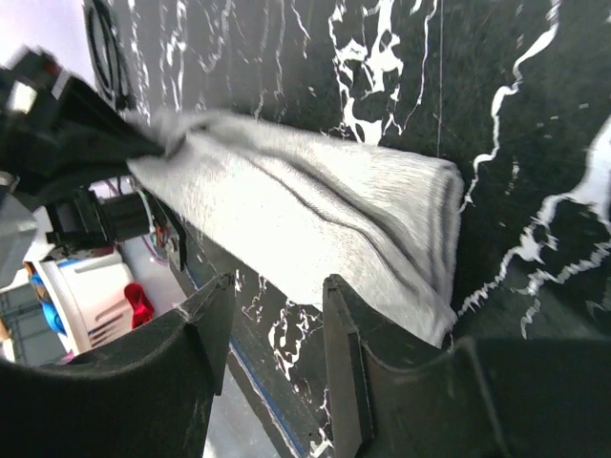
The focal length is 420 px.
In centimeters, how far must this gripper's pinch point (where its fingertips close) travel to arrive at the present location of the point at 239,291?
25.8

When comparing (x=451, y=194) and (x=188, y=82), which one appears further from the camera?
(x=188, y=82)

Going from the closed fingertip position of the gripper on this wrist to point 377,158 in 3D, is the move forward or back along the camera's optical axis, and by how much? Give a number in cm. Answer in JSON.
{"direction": "forward", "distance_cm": 4.0}

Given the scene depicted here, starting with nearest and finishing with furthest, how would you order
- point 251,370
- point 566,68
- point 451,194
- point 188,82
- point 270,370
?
1. point 566,68
2. point 451,194
3. point 188,82
4. point 270,370
5. point 251,370

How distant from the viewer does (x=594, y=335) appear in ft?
0.457

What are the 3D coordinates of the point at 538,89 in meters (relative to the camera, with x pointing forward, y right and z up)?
(0.133, 0.074, 0.045)

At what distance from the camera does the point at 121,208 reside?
535 mm

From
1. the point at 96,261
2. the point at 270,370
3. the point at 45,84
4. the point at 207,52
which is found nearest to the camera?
the point at 45,84

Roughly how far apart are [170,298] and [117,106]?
0.300 m

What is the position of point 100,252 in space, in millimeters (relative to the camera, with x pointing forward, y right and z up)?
(524, -263, -30)

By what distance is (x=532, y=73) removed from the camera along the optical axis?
0.437 ft

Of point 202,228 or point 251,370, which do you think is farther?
point 251,370

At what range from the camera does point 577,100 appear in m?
0.125

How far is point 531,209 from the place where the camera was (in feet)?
0.477

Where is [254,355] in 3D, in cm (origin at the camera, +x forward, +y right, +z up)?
(42.3, -5.3, -13.0)

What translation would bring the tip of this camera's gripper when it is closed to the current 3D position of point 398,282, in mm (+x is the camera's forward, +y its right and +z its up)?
(35, 52, -5)

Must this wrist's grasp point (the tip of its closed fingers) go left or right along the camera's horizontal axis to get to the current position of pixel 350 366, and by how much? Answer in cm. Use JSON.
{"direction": "right", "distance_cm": 2.0}

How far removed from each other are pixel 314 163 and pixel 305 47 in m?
0.062

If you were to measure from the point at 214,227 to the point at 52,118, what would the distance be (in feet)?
0.345

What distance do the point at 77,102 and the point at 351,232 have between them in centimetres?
19.2

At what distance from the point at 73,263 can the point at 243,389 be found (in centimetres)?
55.3

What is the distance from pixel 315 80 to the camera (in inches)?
8.70

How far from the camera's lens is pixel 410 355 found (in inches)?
2.90

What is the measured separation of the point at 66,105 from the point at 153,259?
1.414 ft

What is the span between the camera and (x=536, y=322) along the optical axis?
0.155 meters

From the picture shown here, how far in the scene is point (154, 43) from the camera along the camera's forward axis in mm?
405

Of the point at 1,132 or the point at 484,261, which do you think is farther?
the point at 1,132
